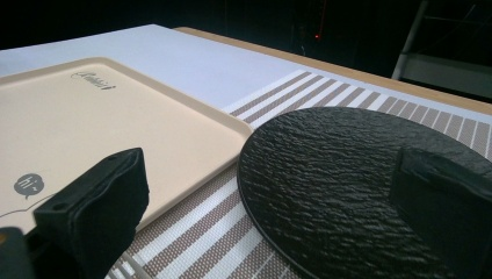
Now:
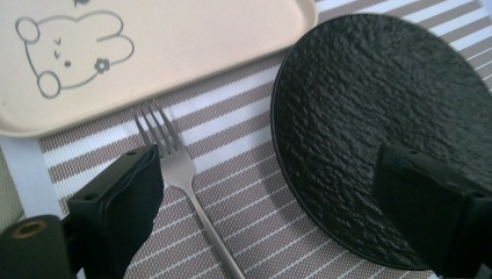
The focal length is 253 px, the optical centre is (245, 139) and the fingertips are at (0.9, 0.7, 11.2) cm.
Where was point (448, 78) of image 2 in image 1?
[380, 127]
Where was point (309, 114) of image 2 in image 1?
[284, 197]
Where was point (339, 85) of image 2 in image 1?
[298, 166]
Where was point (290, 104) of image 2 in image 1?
[261, 194]
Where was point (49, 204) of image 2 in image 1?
out of view
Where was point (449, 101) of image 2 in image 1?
[395, 141]
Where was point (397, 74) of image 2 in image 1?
[340, 141]
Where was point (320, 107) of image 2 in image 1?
[292, 188]
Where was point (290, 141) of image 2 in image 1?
[278, 225]
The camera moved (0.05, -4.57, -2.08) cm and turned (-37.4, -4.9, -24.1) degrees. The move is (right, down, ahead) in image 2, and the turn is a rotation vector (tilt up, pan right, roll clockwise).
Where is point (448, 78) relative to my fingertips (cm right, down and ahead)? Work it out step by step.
Same point in image 1: (380, 127)
Lens distortion: small
With the camera's turn undone = (380, 127) rotated by (37.4, 4.9, 24.1) degrees = (472, 15)
Parallax in y = 15 - 78 = -63 px
Pixels from centre = 15 - 139 = -124 px
Depth = (focal length * move down - pixels from centre * move ahead) / parallax = (253 * (-4.57) - (-124) * (-2.08)) / (-63) = (-1156.21 - 257.92) / (-63) = -1414.13 / (-63) = 22.4 cm
Right of the camera: about 18.1 cm
Down from the camera: about -5.5 cm
From the fingertips = (right, down, depth) - fingertips = (18.1, -5.5, 22.4) - (0.9, 0.7, 11.2) = (17.2, -6.2, 11.2) cm
Would the fingertips close on that exact spot? no
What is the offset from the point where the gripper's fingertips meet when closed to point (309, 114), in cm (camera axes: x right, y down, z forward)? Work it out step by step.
Same point in image 1: (284, 197)
Lens distortion: small
With the camera's turn undone = (284, 197) rotated by (37.4, 4.9, 24.1) degrees = (317, 46)
Parallax in y = 46 - 114 = -68 px
Pixels from centre = 46 - 139 = -93 px
Depth = (focal length * move down - pixels from centre * move ahead) / parallax = (253 * (-4.57) - (-93) * (-2.08)) / (-68) = (-1156.21 - 193.44) / (-68) = -1349.65 / (-68) = 19.8 cm
Right of the camera = (x - centre x) * depth / focal length = (309 - 245) * 19.8 / 253 = 5.0 cm
Down from the camera = (y - centre y) * depth / focal length = (114 - 139) * 19.8 / 253 = -2.0 cm
From the fingertips = (right, down, depth) - fingertips = (5.0, -2.0, 19.8) - (0.9, 0.7, 11.2) = (4.1, -2.7, 8.6) cm
Would the fingertips close on that exact spot? no
